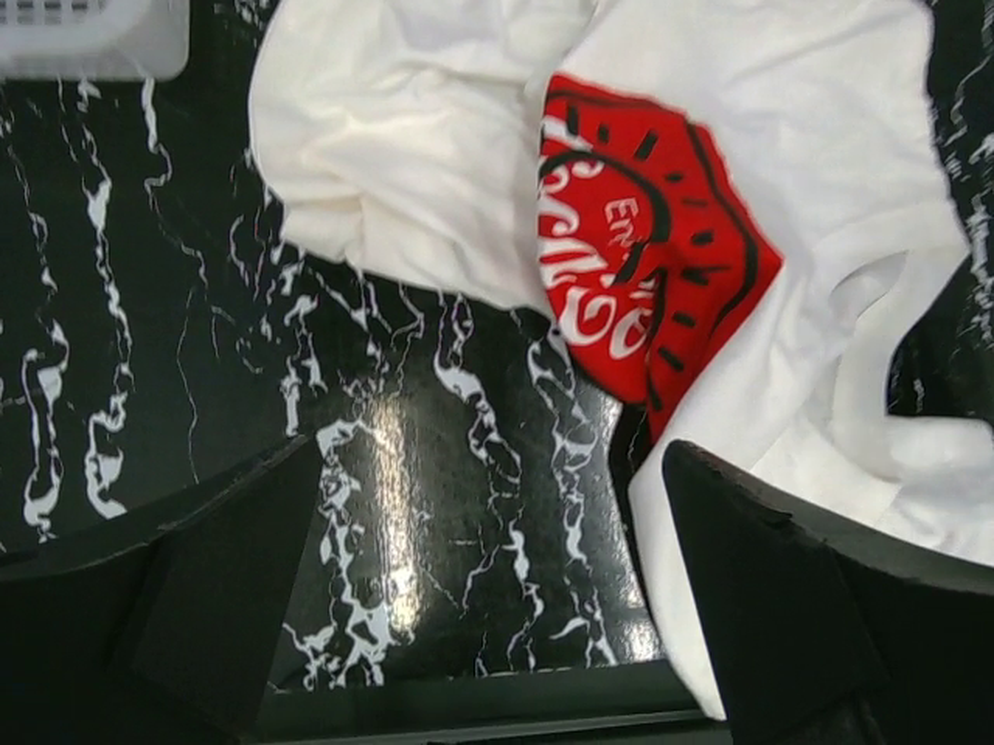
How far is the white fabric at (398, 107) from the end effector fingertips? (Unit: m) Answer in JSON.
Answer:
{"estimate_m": 0.264}
